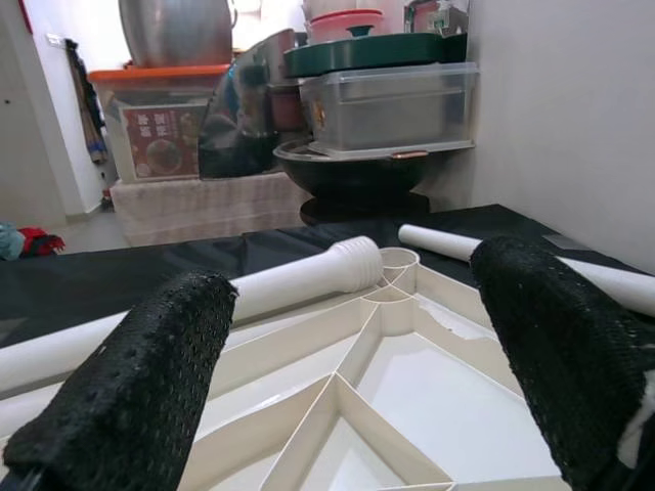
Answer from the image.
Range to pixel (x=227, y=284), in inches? 3.8 inches.
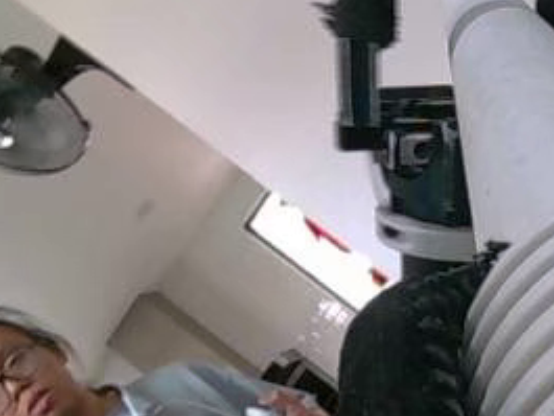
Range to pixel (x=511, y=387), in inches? 2.6 inches.
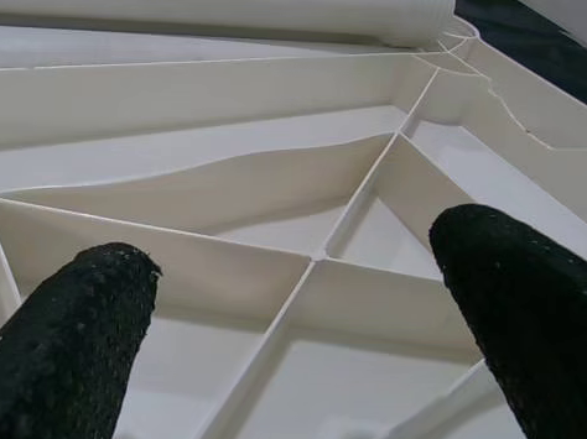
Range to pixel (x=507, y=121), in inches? 13.0 inches.
